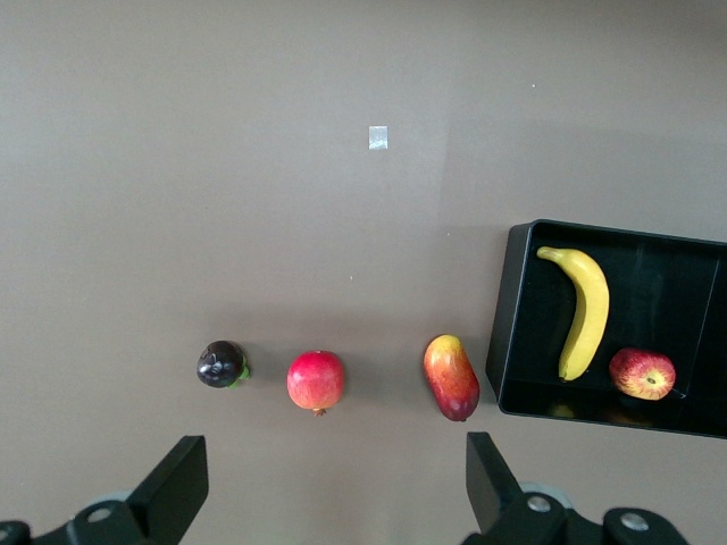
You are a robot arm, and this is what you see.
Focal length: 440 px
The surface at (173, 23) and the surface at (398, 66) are 29.5 centimeters apart.
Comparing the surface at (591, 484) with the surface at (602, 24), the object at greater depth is the surface at (591, 484).
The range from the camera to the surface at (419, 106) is 58.0 centimeters.
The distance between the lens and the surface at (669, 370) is 58.1 centimeters.
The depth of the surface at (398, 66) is 57.2 centimeters.
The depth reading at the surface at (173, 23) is 56.3 centimeters.
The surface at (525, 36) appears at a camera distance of 56.8 centimeters.
